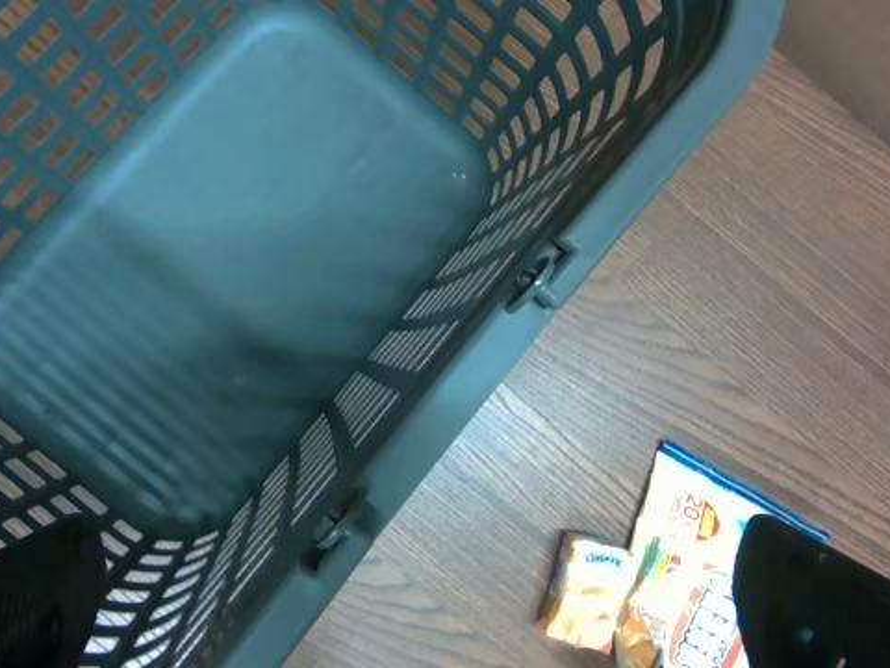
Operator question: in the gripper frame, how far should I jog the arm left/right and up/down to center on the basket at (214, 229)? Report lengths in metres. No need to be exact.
left by 0.14, down by 0.05
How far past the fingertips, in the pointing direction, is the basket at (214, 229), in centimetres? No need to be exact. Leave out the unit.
36
